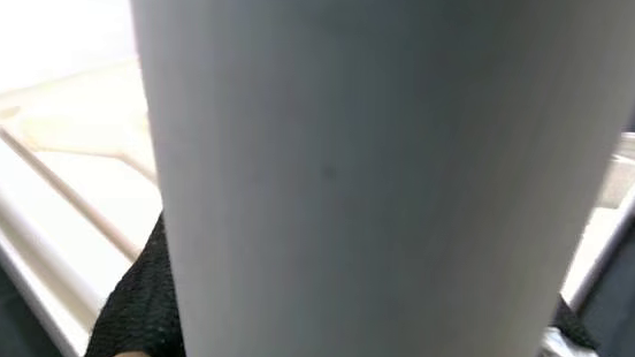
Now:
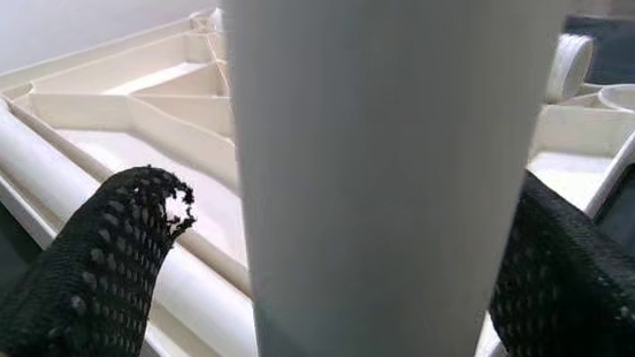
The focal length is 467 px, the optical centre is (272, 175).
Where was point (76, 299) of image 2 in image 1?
on the gripper
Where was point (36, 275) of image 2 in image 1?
on the gripper
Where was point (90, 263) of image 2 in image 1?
on the gripper
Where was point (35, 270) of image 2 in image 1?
on the gripper
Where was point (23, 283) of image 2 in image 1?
on the gripper
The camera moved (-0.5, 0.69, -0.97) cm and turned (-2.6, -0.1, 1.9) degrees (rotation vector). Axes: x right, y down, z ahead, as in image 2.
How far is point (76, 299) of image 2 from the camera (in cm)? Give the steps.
Same point in image 1: it moves with the camera, so can't triangulate
Depth by eye ≈ 6.0 cm
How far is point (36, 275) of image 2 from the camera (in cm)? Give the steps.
Same point in image 1: it moves with the camera, so can't triangulate
Depth by eye ≈ 6.3 cm
